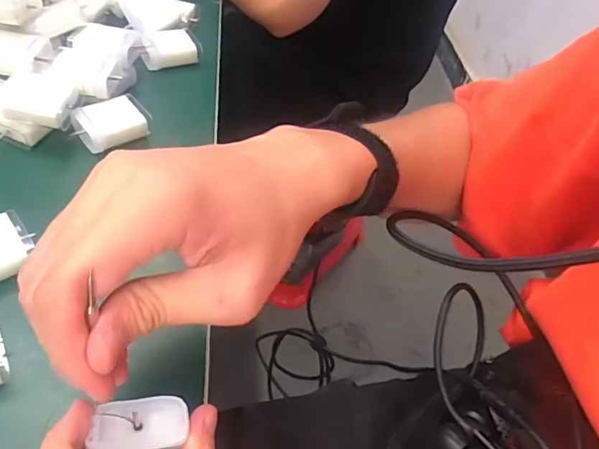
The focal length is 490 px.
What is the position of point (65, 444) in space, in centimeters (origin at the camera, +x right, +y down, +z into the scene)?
(-8.7, 8.2, 17.2)

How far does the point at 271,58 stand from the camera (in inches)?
28.98

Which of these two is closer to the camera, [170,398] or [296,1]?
[170,398]

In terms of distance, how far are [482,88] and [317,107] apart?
1.459 ft

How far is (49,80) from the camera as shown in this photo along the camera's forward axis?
35.9 cm

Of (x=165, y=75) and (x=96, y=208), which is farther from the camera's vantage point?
(x=165, y=75)

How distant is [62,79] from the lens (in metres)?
0.361

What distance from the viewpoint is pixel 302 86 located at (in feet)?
2.546

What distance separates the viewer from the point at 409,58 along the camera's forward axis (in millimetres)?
774

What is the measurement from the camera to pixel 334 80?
0.777 meters

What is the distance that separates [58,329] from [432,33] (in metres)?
0.741

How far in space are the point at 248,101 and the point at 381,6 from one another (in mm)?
242

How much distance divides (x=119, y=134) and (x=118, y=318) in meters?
0.229

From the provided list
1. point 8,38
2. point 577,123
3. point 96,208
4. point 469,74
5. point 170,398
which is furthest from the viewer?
point 469,74

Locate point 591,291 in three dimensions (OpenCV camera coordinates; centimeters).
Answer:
(15.1, 3.5, 27.7)

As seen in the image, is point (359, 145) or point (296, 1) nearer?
point (359, 145)

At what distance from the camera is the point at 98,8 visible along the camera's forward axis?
446 millimetres

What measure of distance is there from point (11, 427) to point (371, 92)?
70.4cm

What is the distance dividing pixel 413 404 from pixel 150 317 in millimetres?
326

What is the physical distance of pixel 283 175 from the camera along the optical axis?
0.711 feet

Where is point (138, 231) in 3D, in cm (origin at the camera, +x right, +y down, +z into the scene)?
(-5.2, 0.2, 15.4)

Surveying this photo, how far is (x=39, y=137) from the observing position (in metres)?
0.348

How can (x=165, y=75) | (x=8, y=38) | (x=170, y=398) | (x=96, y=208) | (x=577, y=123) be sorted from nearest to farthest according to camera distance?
(x=96, y=208) → (x=170, y=398) → (x=577, y=123) → (x=8, y=38) → (x=165, y=75)
